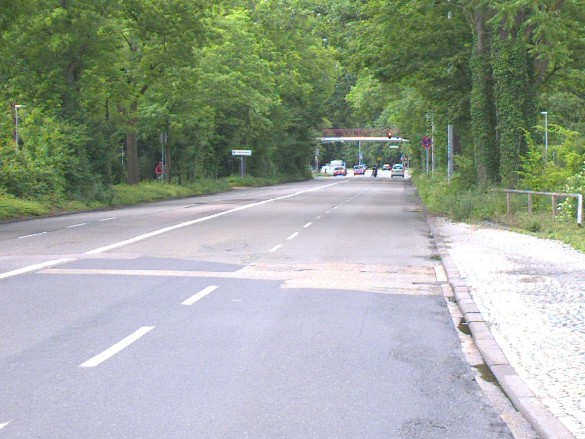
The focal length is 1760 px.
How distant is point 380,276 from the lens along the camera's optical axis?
25.6m

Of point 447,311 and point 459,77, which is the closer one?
point 447,311

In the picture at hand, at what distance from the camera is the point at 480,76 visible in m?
50.9

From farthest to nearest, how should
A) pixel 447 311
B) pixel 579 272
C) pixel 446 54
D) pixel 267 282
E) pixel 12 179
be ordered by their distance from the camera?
1. pixel 12 179
2. pixel 446 54
3. pixel 579 272
4. pixel 267 282
5. pixel 447 311

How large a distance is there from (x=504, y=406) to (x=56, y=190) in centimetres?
4968

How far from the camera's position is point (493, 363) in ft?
48.2

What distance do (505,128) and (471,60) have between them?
252 centimetres

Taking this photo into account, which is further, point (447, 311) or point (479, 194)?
point (479, 194)

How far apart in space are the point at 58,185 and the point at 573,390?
164 ft

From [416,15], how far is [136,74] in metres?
28.3

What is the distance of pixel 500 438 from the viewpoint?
34.1ft

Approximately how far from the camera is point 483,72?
51.4 m

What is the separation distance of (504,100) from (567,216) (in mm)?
12450

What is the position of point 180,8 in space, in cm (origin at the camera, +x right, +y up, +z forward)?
(-453, 847, 7083)

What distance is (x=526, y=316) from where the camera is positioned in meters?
18.6

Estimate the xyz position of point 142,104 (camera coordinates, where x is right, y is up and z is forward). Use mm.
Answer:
(-6712, 5097, 78520)

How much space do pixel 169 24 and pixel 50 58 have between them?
659 cm

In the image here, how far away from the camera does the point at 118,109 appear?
77.2 m

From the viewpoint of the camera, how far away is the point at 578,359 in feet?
46.3

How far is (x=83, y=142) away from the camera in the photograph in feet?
218

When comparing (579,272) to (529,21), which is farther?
(529,21)

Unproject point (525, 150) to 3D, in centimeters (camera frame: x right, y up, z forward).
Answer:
(631, 188, 4765)

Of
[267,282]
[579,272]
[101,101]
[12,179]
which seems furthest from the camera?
[101,101]
